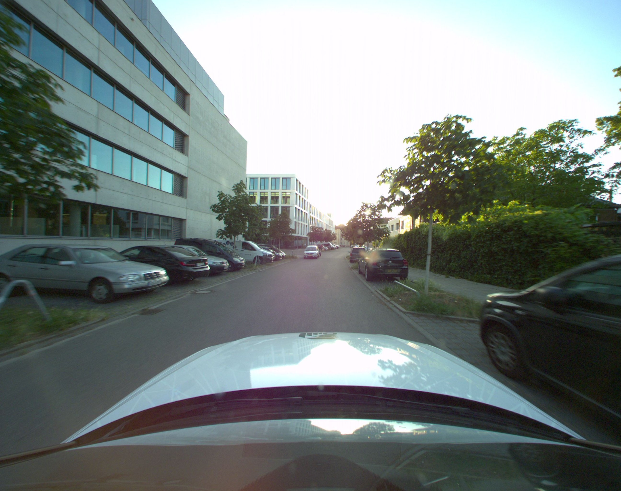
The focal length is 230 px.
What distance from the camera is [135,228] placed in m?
52.6

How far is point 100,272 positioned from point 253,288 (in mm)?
4324

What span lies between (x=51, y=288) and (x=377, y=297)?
874 cm

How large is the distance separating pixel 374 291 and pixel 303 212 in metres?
56.5

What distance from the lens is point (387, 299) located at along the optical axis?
644cm

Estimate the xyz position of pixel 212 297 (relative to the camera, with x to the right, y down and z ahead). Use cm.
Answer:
(-314, 161, 715)

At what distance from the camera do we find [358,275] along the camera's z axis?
12233 mm

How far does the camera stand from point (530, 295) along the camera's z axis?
234 centimetres

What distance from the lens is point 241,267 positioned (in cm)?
1383

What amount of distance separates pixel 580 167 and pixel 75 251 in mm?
22350

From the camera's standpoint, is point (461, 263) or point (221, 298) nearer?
point (221, 298)

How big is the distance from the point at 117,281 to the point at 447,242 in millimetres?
13384

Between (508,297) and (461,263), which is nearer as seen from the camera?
(508,297)

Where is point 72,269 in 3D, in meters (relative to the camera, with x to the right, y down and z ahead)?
(-6.24, 0.64, 5.99)

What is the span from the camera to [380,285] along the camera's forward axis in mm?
8741

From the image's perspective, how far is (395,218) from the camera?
2380 inches

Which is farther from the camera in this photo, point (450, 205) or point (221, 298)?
point (221, 298)

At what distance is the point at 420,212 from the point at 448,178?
113 centimetres

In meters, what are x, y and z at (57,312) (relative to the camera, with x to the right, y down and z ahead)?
(-5.30, 1.38, 4.79)

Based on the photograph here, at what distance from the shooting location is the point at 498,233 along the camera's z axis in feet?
27.3

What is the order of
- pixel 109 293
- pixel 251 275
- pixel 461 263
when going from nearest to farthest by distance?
pixel 109 293 < pixel 461 263 < pixel 251 275

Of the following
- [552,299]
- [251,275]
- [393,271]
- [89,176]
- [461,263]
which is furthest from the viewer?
[251,275]

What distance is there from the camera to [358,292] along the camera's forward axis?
7.77m
